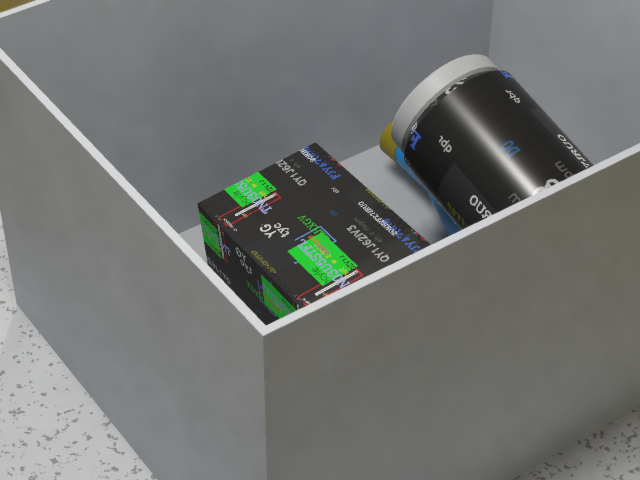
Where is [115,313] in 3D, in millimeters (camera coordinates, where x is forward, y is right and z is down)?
(858, -113, 41)

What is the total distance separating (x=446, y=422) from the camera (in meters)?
0.834

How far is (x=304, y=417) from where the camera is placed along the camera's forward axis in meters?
0.751

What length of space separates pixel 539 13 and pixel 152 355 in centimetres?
41.9

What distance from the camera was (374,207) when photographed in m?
0.982

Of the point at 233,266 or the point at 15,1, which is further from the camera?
the point at 15,1

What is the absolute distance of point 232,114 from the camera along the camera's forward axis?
1037 millimetres

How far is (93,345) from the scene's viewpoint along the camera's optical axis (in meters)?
0.916

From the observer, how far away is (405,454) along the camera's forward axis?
827 millimetres

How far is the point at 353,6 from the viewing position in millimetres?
1048

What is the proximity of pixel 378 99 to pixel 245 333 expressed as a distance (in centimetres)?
43.7

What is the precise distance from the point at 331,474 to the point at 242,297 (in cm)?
23.4

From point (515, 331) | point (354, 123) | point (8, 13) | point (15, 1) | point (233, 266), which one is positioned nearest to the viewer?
point (515, 331)

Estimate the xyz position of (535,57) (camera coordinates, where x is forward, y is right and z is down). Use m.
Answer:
(1.116, 0.155, -0.131)

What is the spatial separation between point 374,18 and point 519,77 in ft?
0.448

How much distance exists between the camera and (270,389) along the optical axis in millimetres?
722

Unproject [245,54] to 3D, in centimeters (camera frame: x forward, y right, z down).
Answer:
(101.3, -4.9, -12.1)

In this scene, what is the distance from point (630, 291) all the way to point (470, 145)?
127 millimetres

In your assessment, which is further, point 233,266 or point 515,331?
point 233,266

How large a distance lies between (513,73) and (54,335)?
397 mm

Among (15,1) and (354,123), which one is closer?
(354,123)

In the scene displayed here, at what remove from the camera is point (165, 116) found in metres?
1.002

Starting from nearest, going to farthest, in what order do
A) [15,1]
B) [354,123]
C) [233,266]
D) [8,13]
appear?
[8,13] → [233,266] → [354,123] → [15,1]
